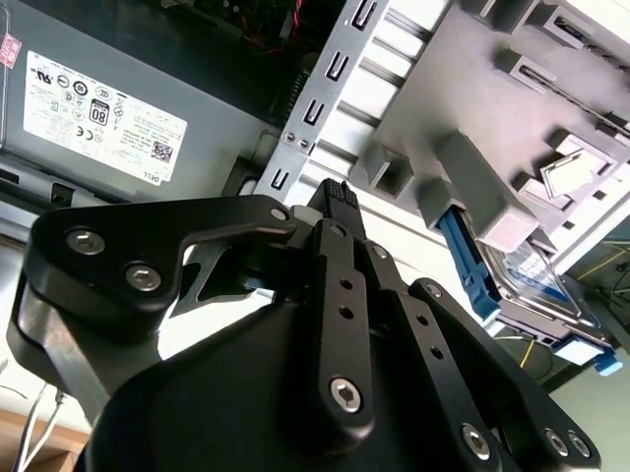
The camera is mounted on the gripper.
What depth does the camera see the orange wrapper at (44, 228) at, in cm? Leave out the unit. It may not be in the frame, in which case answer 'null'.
null
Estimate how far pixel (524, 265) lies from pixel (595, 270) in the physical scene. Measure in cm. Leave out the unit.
141.9
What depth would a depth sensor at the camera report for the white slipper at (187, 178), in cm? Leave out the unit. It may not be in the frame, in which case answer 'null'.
null
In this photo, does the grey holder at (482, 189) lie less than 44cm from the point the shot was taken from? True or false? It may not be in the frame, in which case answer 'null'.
true
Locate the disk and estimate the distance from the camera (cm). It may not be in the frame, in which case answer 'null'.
(528, 281), 29.0cm
